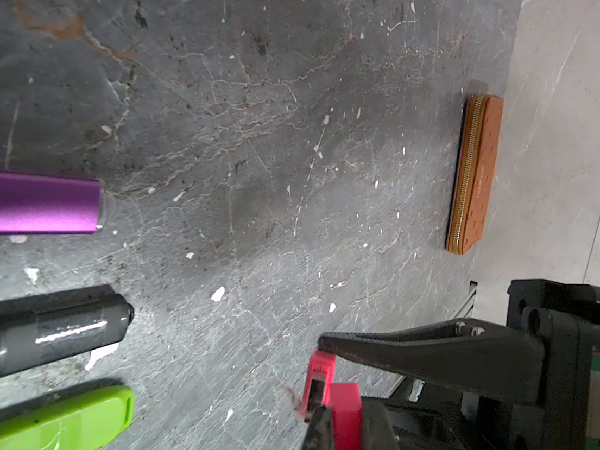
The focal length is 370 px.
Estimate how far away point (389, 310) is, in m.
0.38
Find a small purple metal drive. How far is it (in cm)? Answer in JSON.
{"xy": [19, 203], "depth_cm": 10.3}
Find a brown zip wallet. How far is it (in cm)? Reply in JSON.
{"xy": [482, 124], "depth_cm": 43.7}
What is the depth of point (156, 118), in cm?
13.7
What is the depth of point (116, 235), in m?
0.13
